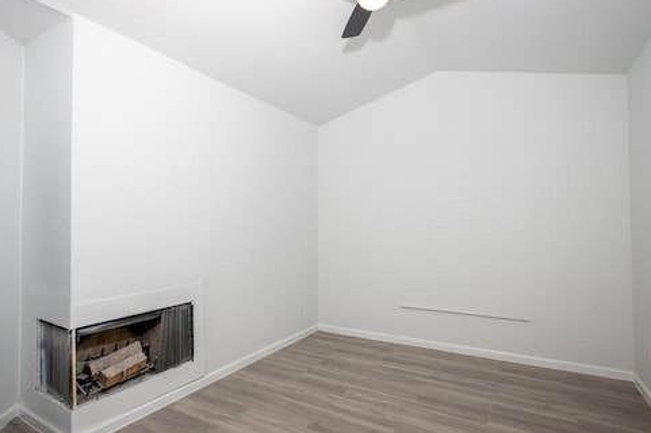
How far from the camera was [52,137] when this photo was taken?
2.23 metres

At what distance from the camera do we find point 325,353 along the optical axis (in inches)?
151

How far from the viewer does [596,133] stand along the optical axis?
3.59 meters

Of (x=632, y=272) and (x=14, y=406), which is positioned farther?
(x=632, y=272)

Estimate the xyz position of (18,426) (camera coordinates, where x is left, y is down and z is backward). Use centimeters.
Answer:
(207, 142, -215)

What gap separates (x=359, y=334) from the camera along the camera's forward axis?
4482 mm

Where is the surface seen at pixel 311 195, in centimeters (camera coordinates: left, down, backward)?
(20, -27, -474)

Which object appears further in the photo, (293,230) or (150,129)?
(293,230)

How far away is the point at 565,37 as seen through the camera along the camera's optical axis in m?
3.09

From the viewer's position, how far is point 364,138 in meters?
4.61

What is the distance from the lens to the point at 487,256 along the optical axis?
3.93 meters

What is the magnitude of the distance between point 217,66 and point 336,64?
3.74 feet

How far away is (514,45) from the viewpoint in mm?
3338

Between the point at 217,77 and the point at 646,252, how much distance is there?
381 centimetres

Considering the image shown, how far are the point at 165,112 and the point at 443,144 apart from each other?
294cm

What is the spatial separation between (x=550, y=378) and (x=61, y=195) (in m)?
4.22

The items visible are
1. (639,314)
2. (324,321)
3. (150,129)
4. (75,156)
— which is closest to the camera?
(75,156)

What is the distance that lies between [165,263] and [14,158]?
1.24 meters

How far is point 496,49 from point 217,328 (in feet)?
11.7

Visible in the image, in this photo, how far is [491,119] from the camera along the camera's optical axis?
3990 mm

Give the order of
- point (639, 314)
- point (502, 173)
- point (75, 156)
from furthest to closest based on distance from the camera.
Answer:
point (502, 173), point (639, 314), point (75, 156)

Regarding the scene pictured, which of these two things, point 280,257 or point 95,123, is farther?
point 280,257

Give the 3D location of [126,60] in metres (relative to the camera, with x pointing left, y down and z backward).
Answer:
(1.41, -1.09, -2.46)
